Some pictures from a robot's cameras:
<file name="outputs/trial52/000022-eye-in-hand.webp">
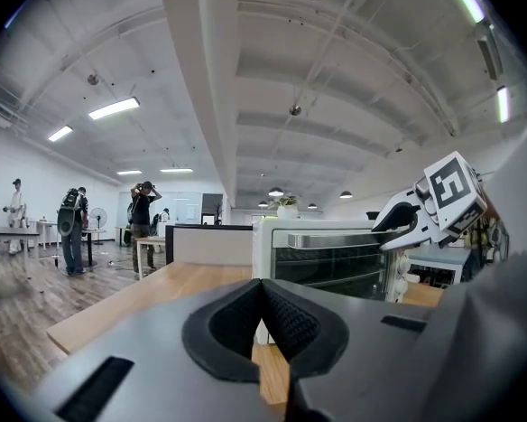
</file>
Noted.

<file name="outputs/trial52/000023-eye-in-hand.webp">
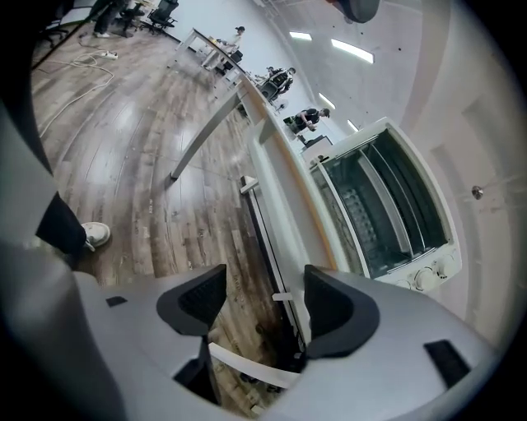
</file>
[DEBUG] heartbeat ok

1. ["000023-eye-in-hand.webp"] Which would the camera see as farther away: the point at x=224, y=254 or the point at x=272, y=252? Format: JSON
{"estimate": "point at x=272, y=252"}
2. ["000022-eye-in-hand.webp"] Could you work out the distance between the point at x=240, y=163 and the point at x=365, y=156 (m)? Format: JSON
{"estimate_m": 4.69}
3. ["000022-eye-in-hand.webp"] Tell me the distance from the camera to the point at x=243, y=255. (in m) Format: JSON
{"estimate_m": 0.87}
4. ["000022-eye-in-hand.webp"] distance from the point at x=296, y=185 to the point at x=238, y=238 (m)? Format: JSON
{"estimate_m": 5.84}
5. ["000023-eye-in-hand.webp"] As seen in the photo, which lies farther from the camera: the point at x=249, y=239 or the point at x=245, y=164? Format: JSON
{"estimate": "point at x=245, y=164"}
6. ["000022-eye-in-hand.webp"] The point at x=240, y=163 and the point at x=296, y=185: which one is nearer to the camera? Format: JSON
{"estimate": "point at x=240, y=163"}
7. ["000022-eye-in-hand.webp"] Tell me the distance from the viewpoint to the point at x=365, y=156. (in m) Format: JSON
{"estimate_m": 4.15}
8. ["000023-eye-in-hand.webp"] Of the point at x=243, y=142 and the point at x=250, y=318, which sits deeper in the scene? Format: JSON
{"estimate": "point at x=243, y=142"}
